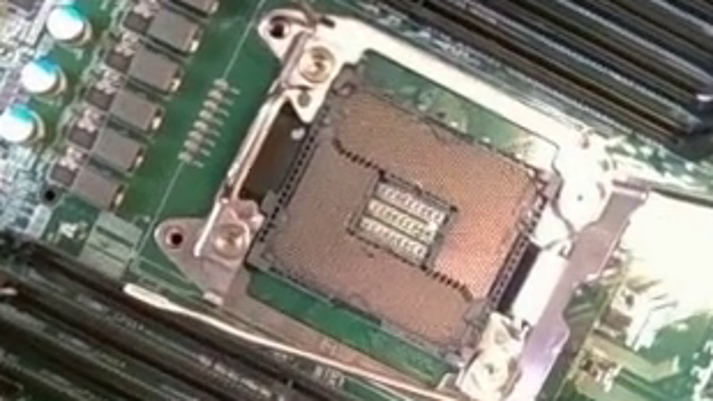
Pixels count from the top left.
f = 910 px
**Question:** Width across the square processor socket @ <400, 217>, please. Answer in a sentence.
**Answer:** Side to side, the width of the square processor socket @ <400, 217> is about 5.8 cm.

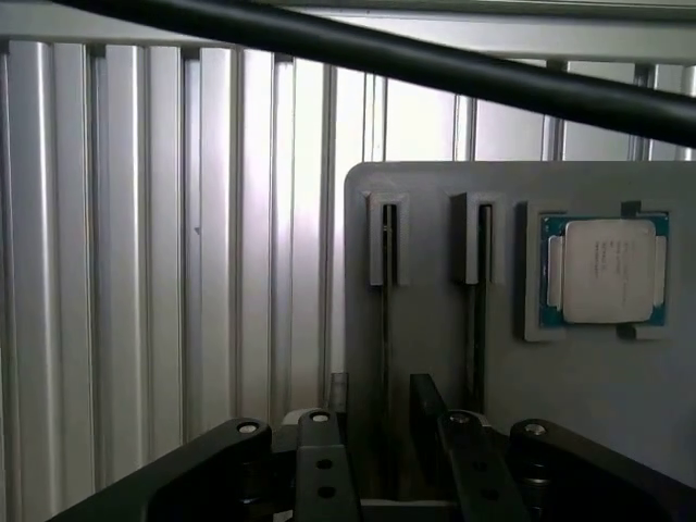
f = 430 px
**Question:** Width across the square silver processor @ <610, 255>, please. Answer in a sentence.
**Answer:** Side to side, the width of the square silver processor @ <610, 255> is about 3.9 cm.

